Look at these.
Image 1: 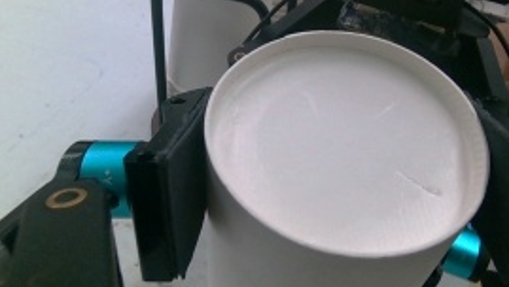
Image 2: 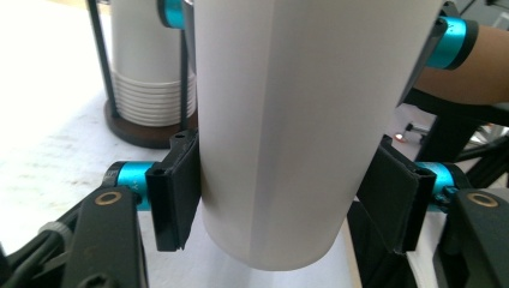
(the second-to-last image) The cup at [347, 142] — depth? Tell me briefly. About 8.3 centimeters from the camera.
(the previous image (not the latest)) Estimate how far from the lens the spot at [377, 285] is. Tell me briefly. Looks like 7.3 centimeters.
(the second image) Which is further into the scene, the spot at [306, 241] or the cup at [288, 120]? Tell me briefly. The spot at [306, 241], I'd say.
